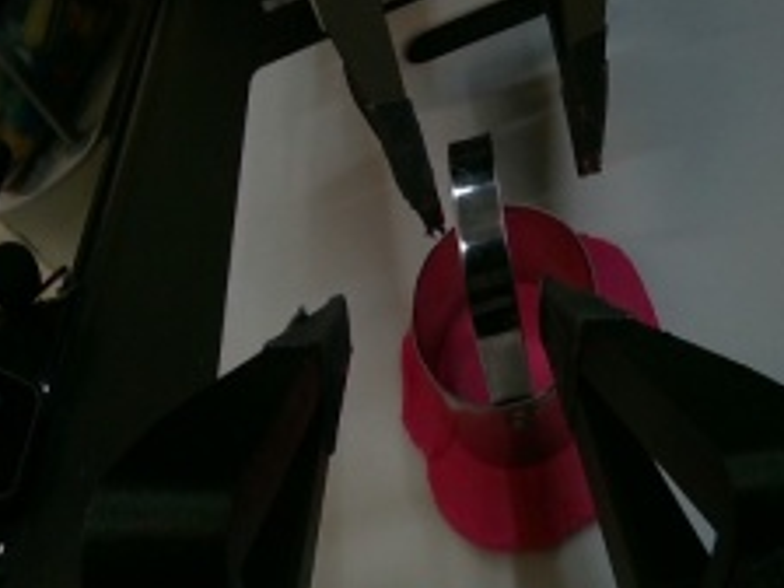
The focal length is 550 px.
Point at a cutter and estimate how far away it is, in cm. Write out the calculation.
Position in the image: (484, 278)
Edge pixels: (467, 273), (508, 266)
Size in pixels = sqrt((508 - 467)**2 + (273 - 266)**2) = 42 px
True size ~ 1.0 cm
Depth = focal length * true size / size in pixels = 550 * 1.0 / 42 = 13.1 cm
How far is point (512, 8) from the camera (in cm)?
29.7
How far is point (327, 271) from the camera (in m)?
0.253
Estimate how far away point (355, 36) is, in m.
0.175
